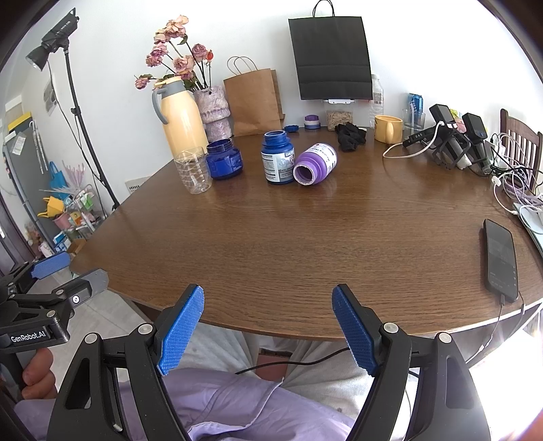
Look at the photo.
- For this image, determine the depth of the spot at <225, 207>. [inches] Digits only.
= 15.0
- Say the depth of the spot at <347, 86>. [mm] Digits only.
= 539
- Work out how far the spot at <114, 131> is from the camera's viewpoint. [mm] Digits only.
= 957
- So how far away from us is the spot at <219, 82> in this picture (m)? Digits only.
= 0.700
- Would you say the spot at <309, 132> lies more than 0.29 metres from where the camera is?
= Yep.
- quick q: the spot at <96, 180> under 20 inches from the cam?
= Nope.
